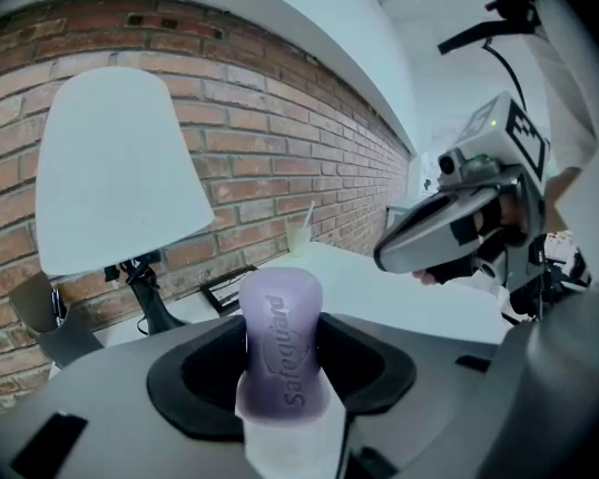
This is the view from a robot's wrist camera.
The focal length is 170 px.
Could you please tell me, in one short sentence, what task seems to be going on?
A gripper is holding a purple and white object above a white table.
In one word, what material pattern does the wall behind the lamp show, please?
Brick
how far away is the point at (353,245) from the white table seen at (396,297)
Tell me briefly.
Just about 27.4 inches.
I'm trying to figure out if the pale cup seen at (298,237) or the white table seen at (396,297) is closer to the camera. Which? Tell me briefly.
The nearer one is the white table.
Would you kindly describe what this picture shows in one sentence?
A wide-angle view shows a gripper holding a purple-topped object with raised lettering, with a white-shaded lamp, a white table, a brick wall and another gripper device on the right.
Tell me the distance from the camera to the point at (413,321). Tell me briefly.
The point at (413,321) sits about 10.5 inches away.
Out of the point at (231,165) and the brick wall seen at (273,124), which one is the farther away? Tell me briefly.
It's the brick wall seen at (273,124).
